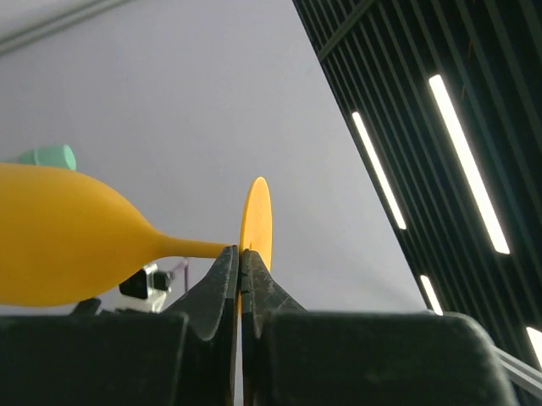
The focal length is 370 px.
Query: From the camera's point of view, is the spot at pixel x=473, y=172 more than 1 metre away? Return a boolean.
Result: true
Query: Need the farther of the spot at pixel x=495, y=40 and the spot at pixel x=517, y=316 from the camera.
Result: spot at pixel x=517, y=316
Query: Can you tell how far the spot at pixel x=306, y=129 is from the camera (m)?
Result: 0.90
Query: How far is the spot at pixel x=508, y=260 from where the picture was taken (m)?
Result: 2.31
